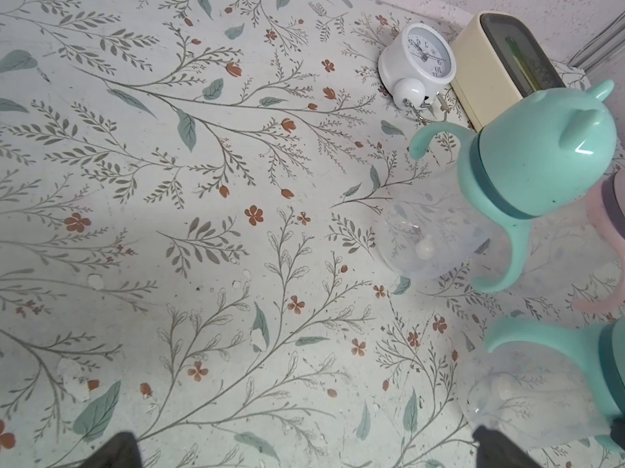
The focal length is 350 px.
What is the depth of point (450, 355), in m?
0.317
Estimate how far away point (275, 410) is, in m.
0.245
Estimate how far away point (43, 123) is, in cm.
25.5
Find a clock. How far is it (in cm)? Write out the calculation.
Position in the image: (417, 58)
Endpoints: (391, 43), (440, 91)
Span in the image = √((440 − 391)² + (91 − 43)²) = 69 px
Actual span ≈ 7.4 cm
Distance = focal length × actual span / span in the image = 350 × 7.4 / 69 = 37.5 cm
